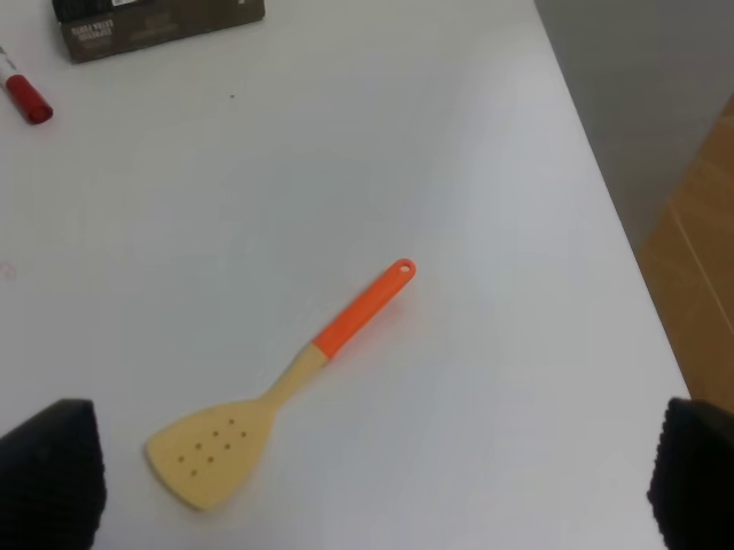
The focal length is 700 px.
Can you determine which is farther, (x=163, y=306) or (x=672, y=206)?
(x=672, y=206)

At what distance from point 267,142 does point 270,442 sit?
0.221m

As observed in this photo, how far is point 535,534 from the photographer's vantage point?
1.127 feet

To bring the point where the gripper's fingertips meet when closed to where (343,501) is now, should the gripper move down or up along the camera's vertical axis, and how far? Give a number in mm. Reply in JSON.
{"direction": "down", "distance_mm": 81}

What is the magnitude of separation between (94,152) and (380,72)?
218mm

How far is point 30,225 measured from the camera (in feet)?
1.403

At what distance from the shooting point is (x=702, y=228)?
1145 millimetres

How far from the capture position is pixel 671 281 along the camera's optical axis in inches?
48.61

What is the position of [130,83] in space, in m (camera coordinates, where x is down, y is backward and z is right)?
(-0.140, -0.510, -0.173)

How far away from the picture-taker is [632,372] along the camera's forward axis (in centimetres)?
40.2

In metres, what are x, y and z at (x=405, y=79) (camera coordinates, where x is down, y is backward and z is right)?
(-0.151, -0.539, 0.028)

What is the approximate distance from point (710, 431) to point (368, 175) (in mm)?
387

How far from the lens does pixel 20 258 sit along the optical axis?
16.25 inches

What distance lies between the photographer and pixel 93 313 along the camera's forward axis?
395 mm

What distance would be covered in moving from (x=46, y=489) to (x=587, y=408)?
13.12 inches

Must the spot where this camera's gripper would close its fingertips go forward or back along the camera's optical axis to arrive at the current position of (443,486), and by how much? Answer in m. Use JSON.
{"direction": "forward", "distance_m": 0.233}

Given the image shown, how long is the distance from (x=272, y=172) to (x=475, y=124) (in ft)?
0.514

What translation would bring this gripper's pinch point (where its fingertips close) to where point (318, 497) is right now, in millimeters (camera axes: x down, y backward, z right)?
(79, -224, -28)

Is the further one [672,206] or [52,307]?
[672,206]

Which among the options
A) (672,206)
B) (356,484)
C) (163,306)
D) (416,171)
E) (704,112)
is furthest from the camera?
(672,206)

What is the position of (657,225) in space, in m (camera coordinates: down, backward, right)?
(-0.091, -1.264, 0.517)

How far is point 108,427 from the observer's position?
357 millimetres

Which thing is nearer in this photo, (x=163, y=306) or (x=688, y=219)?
(x=163, y=306)

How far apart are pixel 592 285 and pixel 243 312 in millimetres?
215

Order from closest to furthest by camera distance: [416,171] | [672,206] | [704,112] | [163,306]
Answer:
1. [163,306]
2. [416,171]
3. [704,112]
4. [672,206]

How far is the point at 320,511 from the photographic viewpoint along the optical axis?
1.119 feet

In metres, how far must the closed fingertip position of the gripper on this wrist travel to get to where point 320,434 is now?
0.251
